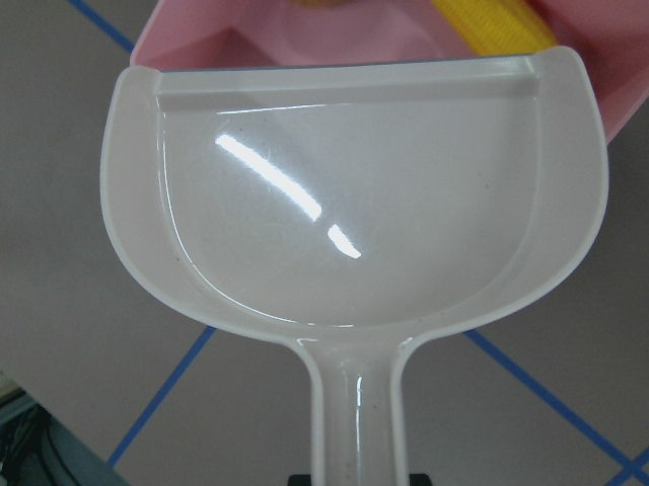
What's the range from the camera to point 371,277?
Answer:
21.4cm
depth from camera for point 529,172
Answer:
22.3cm
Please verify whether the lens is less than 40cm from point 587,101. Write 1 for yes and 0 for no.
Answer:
1
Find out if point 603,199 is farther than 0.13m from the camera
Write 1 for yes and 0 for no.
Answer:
1
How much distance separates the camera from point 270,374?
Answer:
49.6cm
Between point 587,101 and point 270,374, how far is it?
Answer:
38.9cm
